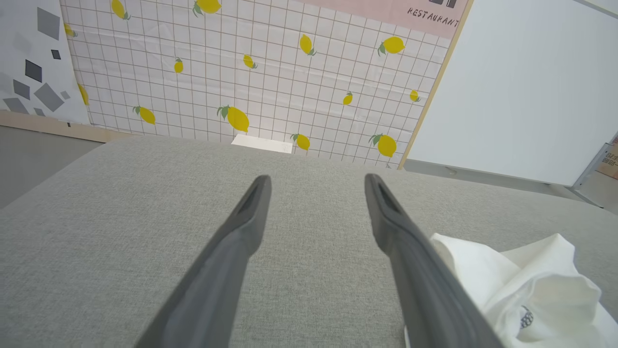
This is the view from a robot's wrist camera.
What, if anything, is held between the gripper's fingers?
Nothing
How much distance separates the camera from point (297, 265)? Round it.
22 centimeters
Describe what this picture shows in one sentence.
Two gripper fingers extend over a grey surface with a crumpled white cloth-like item at the lower right, in front of a white grid backdrop decorated with yellow lemons.
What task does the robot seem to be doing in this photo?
It seems to be getting ready to handle a crumpled white cloth-like item on a grey surface.
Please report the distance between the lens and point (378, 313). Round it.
19 centimeters
